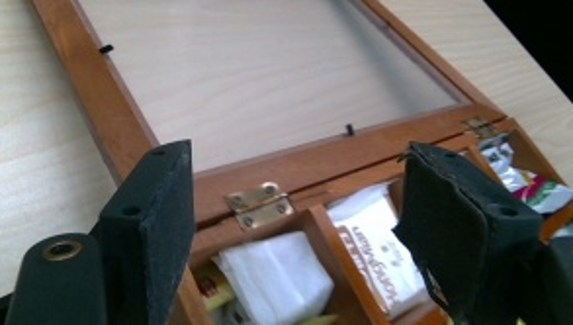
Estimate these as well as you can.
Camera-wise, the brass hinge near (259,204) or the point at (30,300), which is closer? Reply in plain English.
Depth-wise, of the brass hinge near (259,204) and the point at (30,300), the nearer is the point at (30,300).
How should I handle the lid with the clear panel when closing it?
Lower it gently by its frame
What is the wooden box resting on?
A pale, wood-grained surface
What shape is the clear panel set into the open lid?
The clear panel is rectangular.
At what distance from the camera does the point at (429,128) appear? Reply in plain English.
Seen from the camera, the point at (429,128) lies at a depth of 24.5 cm.
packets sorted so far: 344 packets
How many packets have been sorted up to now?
344 packets
